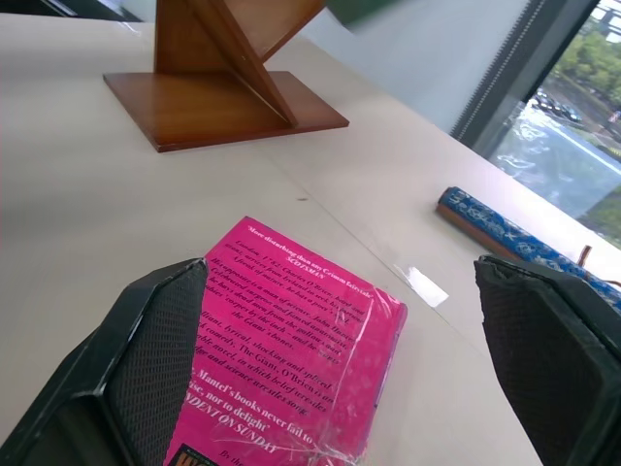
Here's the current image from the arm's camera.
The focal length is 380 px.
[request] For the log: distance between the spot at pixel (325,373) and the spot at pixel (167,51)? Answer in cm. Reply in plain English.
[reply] The distance is about 43.1cm.
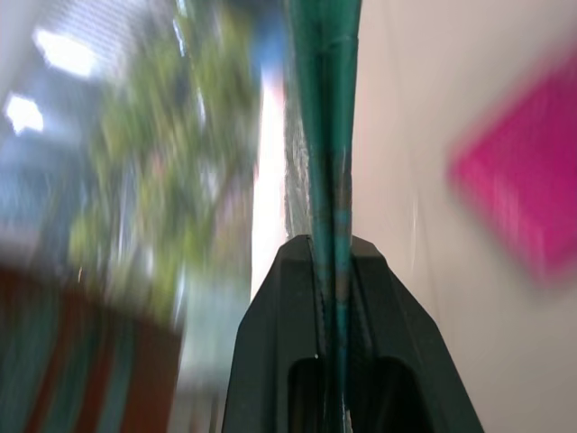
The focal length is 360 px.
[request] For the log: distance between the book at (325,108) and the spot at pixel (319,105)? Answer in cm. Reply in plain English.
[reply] The distance is about 0.1cm.
